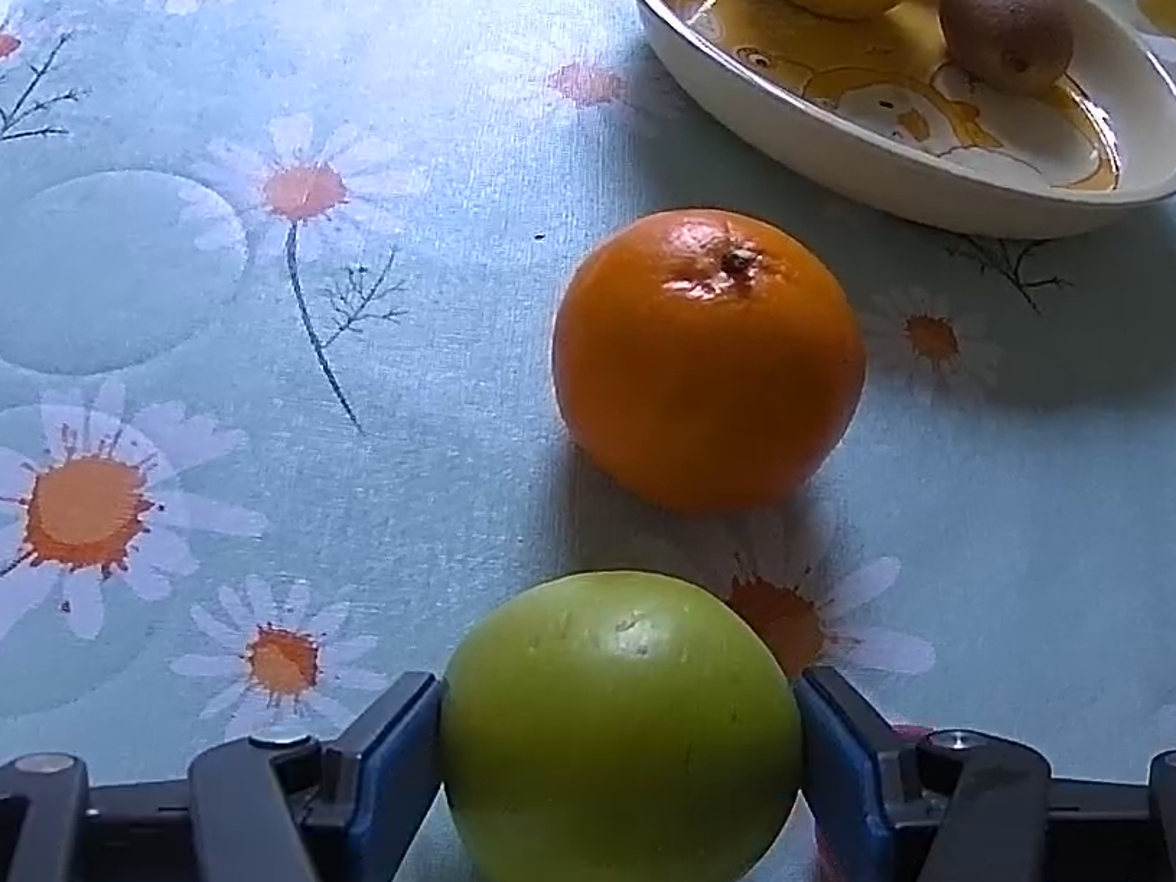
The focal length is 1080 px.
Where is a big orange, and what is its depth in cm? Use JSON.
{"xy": [707, 360], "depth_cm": 18.5}
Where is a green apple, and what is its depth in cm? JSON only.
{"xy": [618, 708], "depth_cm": 12.5}
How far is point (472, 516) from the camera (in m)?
0.20
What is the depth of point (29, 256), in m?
0.22
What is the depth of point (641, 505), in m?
0.21
